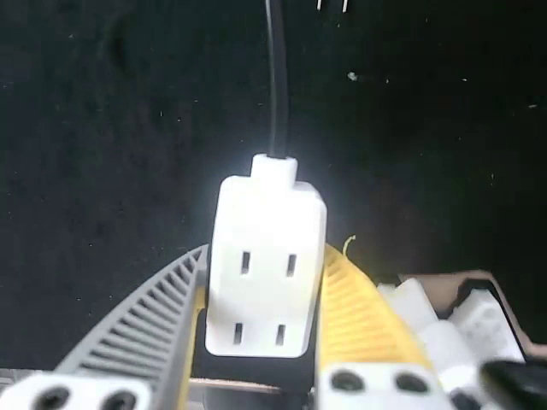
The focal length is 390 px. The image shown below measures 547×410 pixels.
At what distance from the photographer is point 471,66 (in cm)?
19.8

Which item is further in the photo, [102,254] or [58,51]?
[102,254]

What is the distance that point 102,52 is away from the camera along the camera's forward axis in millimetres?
226

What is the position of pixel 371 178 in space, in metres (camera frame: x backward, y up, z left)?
(-0.221, 0.012, -0.062)

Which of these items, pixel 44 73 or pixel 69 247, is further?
pixel 69 247

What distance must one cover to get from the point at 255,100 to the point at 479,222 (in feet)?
0.47

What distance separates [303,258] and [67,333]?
0.26m

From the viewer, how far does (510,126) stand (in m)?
0.20

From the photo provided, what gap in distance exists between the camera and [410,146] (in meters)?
0.21

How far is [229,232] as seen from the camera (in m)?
0.10

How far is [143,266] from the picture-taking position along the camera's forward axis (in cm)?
26.4

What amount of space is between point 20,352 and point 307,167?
0.893 ft

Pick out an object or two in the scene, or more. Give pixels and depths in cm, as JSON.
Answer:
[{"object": "white socket block", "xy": [267, 273], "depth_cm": 10.8}]

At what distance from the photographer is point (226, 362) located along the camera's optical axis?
0.27 meters

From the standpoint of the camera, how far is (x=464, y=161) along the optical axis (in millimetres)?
211

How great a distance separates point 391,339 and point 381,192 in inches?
5.70

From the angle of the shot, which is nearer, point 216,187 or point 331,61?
point 331,61

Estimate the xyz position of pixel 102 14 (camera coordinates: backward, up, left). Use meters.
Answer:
(-0.219, 0.104, 0.090)
